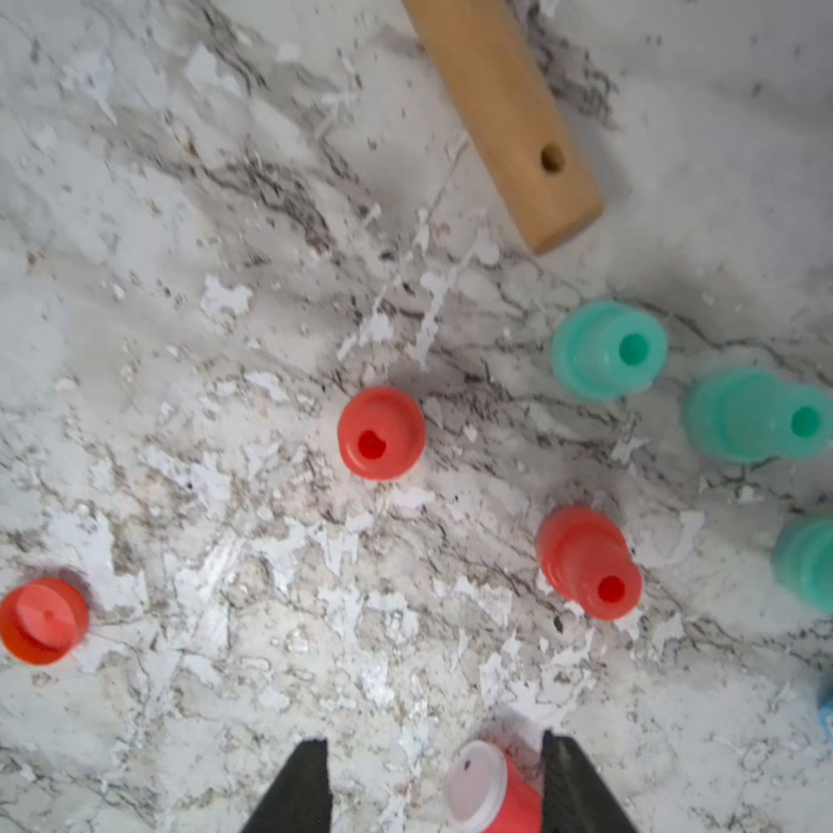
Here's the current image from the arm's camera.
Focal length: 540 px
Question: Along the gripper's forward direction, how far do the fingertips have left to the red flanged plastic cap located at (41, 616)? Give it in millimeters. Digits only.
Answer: 78

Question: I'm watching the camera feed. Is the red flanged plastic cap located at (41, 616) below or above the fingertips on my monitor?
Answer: above

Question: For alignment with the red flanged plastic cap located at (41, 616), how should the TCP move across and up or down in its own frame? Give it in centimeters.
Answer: left 13; down 4

